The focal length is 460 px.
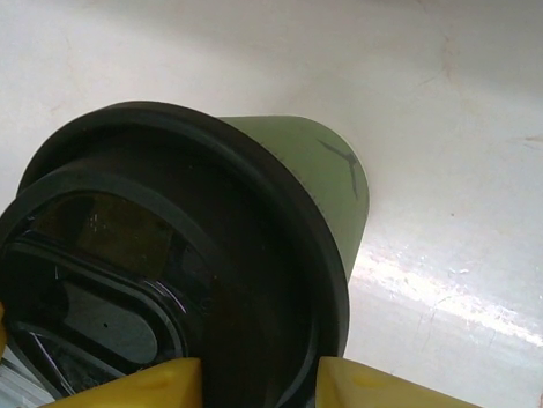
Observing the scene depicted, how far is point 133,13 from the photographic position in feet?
0.684

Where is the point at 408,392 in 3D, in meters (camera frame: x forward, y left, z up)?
(0.075, -0.023, -0.031)

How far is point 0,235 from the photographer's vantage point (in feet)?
0.307

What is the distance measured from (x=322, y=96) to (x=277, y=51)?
2.6 cm

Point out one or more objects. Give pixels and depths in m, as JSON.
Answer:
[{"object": "cup", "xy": [178, 311], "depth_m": 0.086}]

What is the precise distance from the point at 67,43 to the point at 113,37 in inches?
1.17

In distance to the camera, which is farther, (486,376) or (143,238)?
(486,376)

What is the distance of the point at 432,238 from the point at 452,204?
0.016 m

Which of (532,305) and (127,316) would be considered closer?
(127,316)

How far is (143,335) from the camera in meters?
0.090

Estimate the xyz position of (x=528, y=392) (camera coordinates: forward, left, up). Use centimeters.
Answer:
(18.7, -10.6, -7.8)

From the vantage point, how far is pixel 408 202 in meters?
0.185

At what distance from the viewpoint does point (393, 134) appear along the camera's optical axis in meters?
0.180

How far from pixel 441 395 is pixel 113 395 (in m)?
0.054

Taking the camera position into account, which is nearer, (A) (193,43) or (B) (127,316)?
(B) (127,316)

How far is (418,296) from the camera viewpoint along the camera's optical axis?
0.194m

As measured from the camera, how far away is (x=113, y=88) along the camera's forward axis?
224 mm

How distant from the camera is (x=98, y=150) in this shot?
0.094 m
